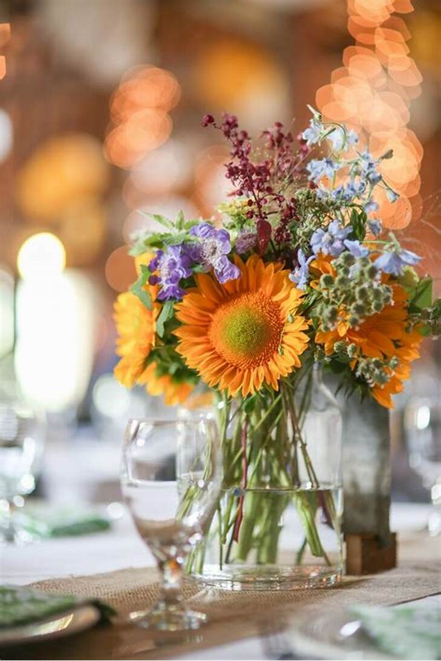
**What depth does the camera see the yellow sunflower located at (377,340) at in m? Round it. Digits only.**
1.3

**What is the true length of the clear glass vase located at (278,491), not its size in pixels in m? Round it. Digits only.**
0.2

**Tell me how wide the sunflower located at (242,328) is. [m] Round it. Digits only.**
0.1

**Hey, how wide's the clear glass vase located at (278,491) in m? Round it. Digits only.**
0.1

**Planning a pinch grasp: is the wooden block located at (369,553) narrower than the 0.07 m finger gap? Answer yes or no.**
Yes

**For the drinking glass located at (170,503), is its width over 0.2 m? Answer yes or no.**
No

